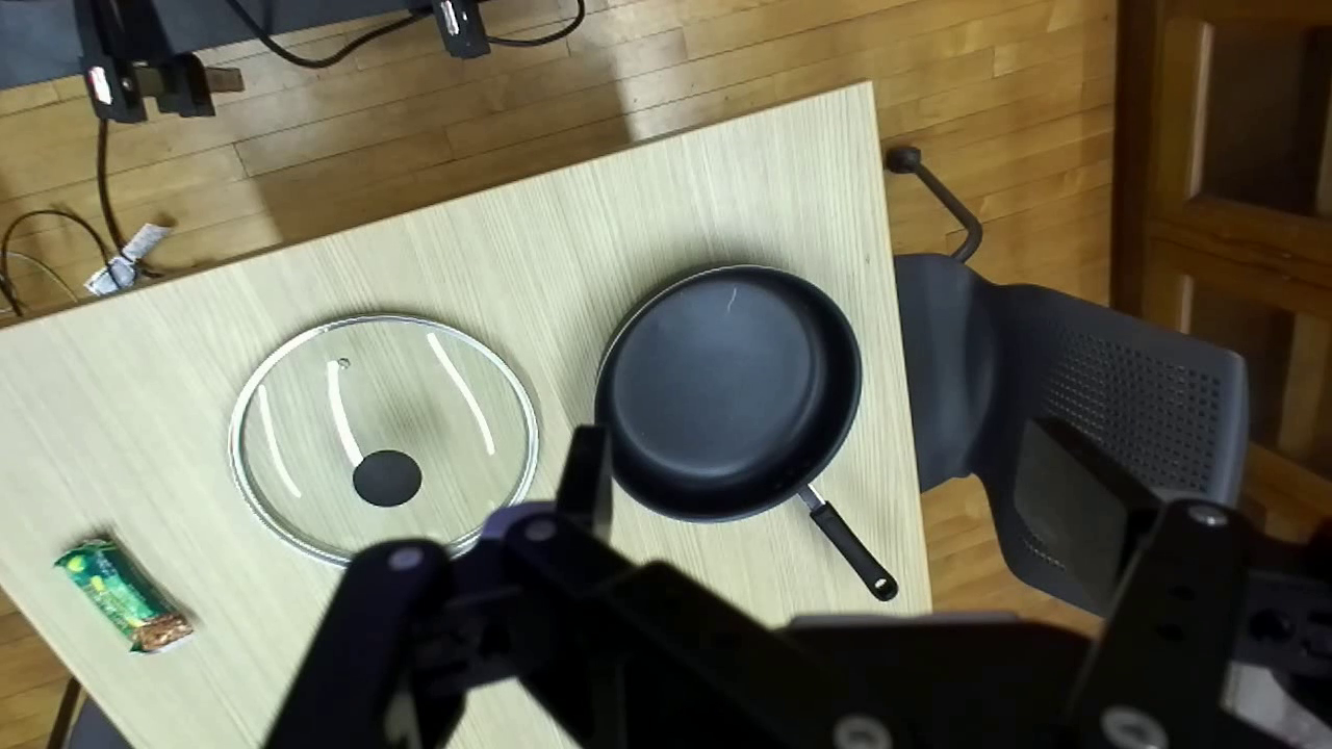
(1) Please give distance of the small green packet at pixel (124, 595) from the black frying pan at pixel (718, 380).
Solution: roughly 60 cm
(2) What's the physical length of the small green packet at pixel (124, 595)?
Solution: It comes to about 13 cm.
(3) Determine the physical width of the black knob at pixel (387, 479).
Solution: Something like 6 cm.
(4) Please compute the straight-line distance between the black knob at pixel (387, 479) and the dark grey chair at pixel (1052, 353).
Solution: Just about 86 cm.
